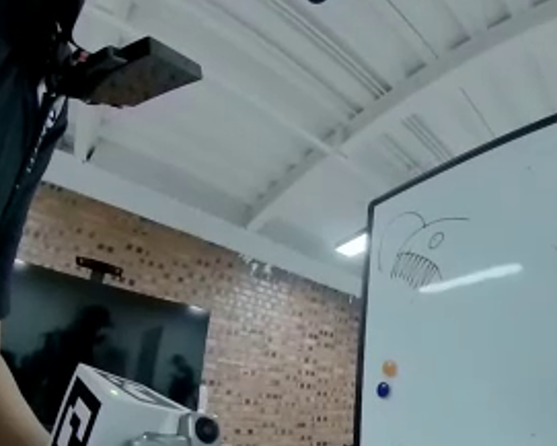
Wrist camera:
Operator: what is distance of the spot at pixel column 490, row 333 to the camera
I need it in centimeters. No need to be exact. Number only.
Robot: 36
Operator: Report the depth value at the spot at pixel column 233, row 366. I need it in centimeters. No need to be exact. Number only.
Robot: 249
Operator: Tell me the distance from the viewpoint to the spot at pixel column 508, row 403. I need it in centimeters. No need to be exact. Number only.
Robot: 28
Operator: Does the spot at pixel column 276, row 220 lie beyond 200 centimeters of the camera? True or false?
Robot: true
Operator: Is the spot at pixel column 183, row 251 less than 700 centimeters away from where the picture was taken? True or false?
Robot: true
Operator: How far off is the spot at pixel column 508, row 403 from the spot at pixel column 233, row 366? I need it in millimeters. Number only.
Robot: 2486
